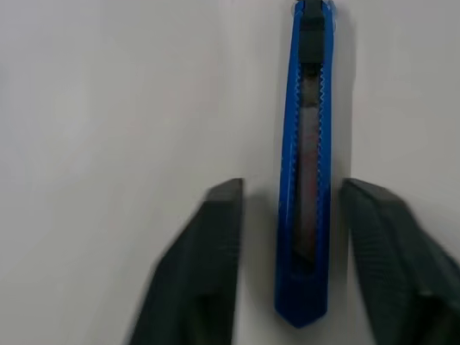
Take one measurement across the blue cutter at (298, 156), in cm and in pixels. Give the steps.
Real size ≈ 1.5 cm
Edge pixels: (281, 156), (330, 158)
Apparent size = √((330 - 281)² + (158 - 156)²) = 49 px
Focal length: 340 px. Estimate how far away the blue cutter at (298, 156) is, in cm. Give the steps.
Depth = focal length · real size / apparent size = 340 · 1.5 / 49 = 10.4 cm
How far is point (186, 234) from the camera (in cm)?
7.5
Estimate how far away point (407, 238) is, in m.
0.067
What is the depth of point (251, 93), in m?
0.116
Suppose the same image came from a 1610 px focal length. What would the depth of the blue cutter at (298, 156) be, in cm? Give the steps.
Depth = focal length · real size / apparent size = 1610 · 1.5 / 49 = 49.3 cm
